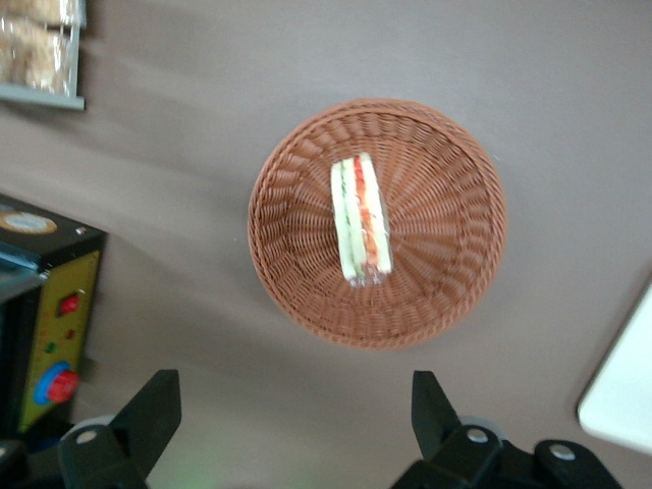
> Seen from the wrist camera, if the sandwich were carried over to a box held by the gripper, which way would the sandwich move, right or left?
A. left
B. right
A.
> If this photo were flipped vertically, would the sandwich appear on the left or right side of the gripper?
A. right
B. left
A.
